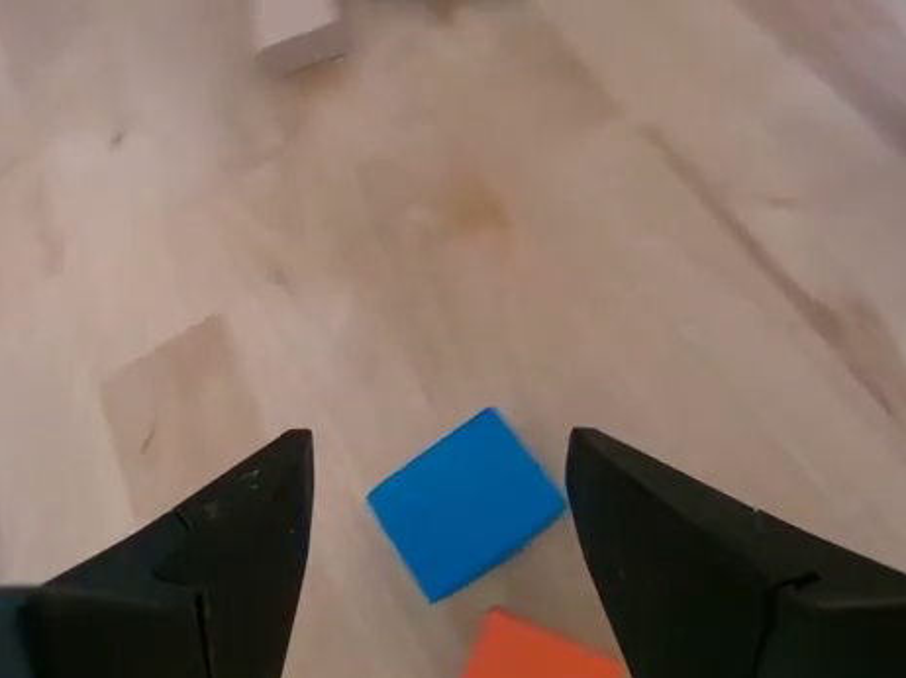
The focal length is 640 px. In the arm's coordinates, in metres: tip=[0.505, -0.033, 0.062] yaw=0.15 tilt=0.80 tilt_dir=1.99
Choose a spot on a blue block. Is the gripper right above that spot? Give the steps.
Blue block: pixel (467, 502)
Spot straight below the gripper: (469, 507)
Offset right in the picture ≈ 0.000 m
Offset up in the picture ≈ 0.001 m
Picture right, in the arm's axes = (cos(yaw), sin(yaw)) = (cos(0.15), sin(0.15)) = (0.989, 0.149)
Picture up, in the arm's axes = (-sin(yaw), cos(yaw)) = (-0.149, 0.989)
Move = offset right × picture right + offset up × picture up = 0.000 × (0.989, 0.149) + 0.001 × (-0.149, 0.989) = (0.000, 0.001) m
Target = tip + move = (0.505, -0.033) + (0.000, 0.001) = (0.505, -0.032) m
Distance to move = √(0.000² + 0.001²) = 0.001 m
Lined up (within 0.02 m)? 0.001 < 0.02, so yes
